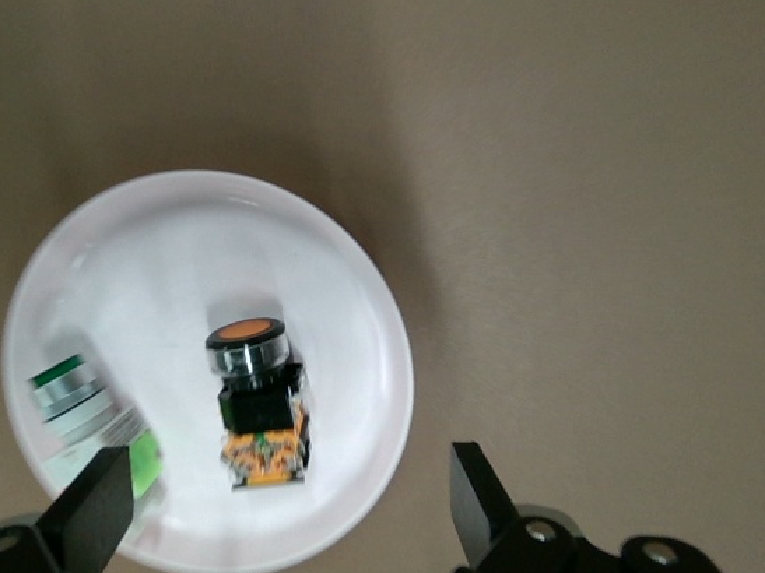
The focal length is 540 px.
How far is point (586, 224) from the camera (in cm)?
23.5
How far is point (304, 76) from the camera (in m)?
0.24
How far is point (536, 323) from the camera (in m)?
0.24
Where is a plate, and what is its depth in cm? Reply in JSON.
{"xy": [175, 255], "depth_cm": 24.4}
